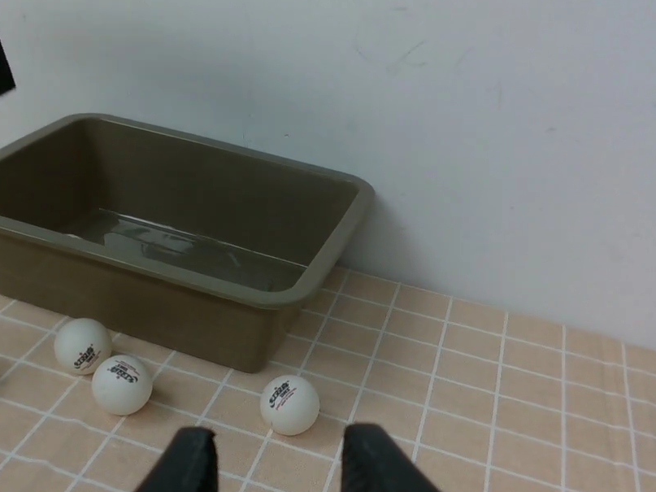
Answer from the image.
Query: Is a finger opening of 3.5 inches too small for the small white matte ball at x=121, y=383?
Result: Nope
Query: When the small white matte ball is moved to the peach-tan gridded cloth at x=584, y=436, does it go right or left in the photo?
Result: right
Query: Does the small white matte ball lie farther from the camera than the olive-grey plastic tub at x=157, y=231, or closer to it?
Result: closer
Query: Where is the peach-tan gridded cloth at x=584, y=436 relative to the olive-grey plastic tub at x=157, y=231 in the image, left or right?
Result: right
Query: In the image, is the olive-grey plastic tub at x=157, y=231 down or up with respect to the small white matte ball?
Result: up
